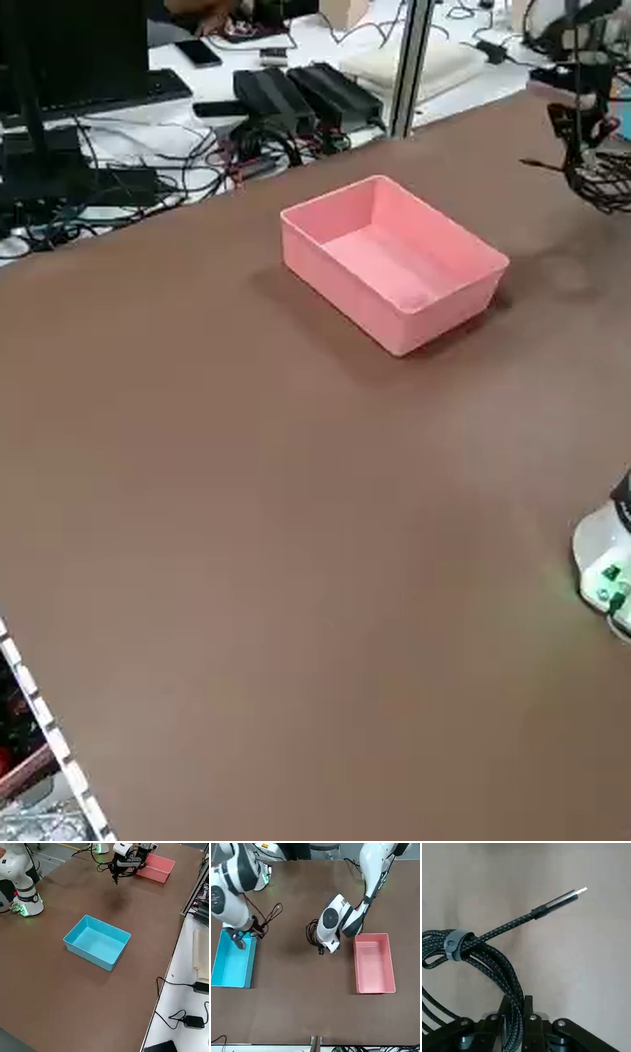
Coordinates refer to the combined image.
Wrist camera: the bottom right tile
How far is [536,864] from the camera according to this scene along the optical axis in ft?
0.89

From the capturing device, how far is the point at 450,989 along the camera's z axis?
0.33 metres

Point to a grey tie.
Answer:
(454, 945)

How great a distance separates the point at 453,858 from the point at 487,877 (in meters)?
0.07

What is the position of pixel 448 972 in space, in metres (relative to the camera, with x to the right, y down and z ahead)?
(-0.149, 0.049, 0.323)

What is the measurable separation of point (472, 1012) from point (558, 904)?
0.923 ft

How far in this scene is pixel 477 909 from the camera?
0.30m

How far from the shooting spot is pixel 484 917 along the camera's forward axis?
29.9 cm

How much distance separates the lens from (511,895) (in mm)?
287

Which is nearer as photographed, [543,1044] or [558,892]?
[543,1044]

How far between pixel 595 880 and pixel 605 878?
0.01m

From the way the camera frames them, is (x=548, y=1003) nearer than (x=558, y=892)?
No

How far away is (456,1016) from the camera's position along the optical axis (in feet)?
0.65

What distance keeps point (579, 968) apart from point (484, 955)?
19.2 centimetres

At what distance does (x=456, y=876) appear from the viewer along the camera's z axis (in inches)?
11.61

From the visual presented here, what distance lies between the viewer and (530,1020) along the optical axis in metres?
0.10

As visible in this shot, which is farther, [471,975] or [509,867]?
[471,975]

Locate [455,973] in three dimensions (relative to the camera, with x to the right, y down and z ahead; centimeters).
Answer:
(-13.5, 5.0, 32.0)
